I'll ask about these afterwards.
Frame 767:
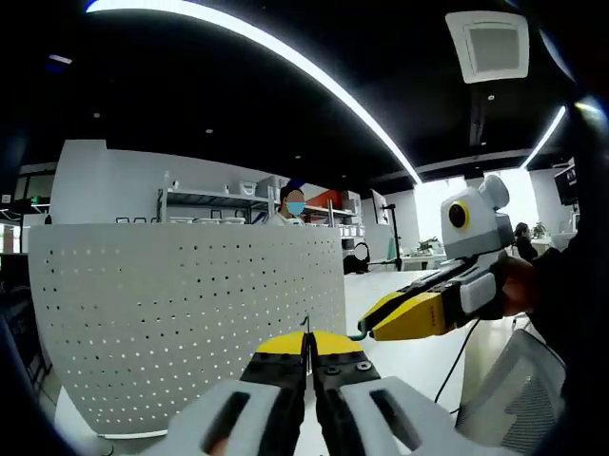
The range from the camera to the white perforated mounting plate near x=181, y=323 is 0.24 m.
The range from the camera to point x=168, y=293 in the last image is 0.24 m.
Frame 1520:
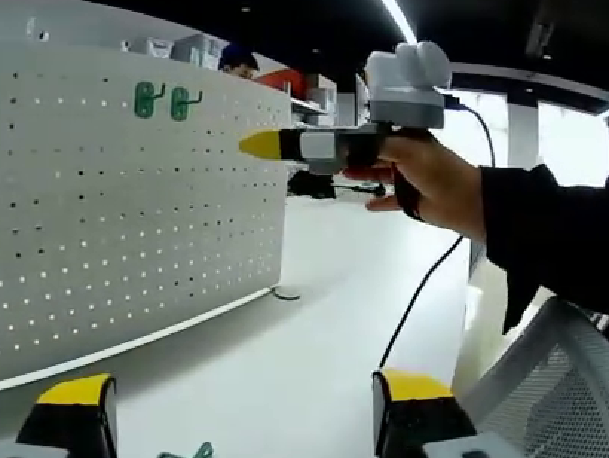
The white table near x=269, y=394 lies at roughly 0.31 m from the camera.
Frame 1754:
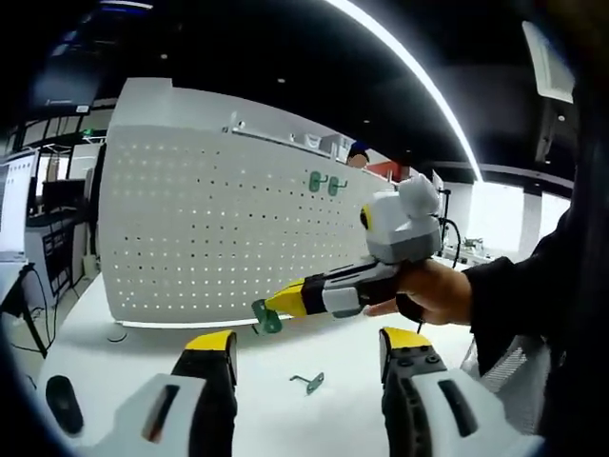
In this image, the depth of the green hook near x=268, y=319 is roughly 0.20 m.
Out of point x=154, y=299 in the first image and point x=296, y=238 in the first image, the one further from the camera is point x=296, y=238 in the first image.
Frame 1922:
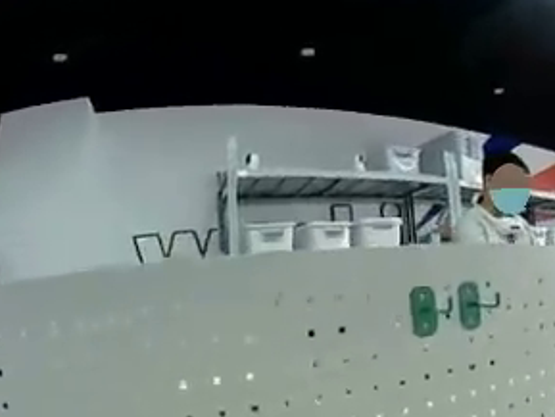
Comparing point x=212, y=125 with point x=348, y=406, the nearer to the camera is point x=348, y=406.
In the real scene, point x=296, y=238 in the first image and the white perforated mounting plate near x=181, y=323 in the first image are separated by 0.29 m, point to point.
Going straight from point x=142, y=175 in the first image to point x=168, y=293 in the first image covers 2.75 m.
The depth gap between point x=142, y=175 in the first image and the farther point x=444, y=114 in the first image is 0.29 m.
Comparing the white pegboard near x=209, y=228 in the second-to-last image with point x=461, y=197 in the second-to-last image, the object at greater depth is point x=461, y=197 in the second-to-last image.
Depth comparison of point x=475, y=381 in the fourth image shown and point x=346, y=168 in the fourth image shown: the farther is point x=346, y=168 in the fourth image shown.
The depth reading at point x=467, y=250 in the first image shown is 0.15 m.
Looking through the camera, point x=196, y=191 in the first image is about 2.08 m away.
